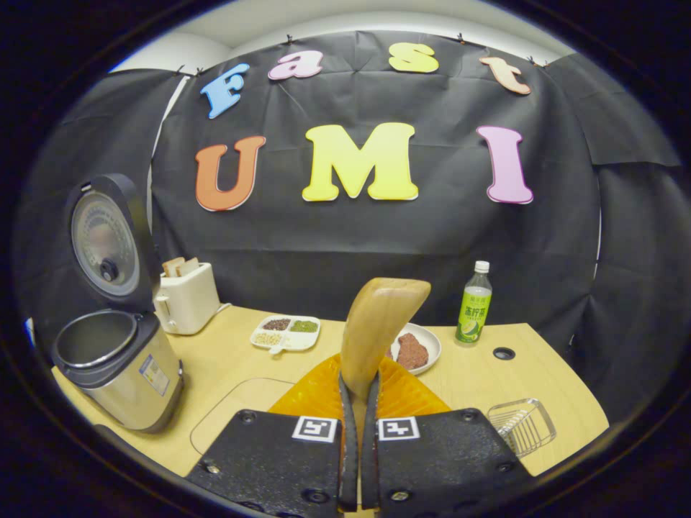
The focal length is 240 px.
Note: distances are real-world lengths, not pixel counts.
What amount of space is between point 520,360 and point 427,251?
0.438 metres

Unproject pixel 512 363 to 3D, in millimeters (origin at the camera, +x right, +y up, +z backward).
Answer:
(343, -244, -332)

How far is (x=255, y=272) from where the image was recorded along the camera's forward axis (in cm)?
74.6

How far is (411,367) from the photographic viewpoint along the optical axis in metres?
0.363

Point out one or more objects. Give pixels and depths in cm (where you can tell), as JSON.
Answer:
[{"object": "green-labelled plastic bottle", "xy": [474, 306], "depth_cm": 41.5}, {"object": "clear shallow tray", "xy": [253, 396]}, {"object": "light wooden table", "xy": [218, 360], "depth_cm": 38.5}, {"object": "wire chopstick holder", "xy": [526, 426]}, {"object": "pale wooden spoon", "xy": [378, 324], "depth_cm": 8.9}, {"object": "cream toaster", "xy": [186, 296], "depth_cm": 45.0}]

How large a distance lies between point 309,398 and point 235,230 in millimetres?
764

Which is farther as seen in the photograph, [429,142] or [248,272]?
[248,272]

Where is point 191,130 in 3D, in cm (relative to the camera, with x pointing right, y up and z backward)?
(-67.8, 63.8, -67.1)

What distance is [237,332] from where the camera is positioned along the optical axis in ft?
1.673

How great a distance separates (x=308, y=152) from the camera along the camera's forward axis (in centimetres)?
67.0

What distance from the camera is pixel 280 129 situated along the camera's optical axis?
66.2 cm

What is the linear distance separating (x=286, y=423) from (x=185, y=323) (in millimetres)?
559

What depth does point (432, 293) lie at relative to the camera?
2.220ft

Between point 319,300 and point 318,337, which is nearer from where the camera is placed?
point 318,337

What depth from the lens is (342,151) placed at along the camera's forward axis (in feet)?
2.154

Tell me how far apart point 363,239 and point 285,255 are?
0.256 meters

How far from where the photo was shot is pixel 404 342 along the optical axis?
1.491ft

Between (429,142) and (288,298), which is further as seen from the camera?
(288,298)
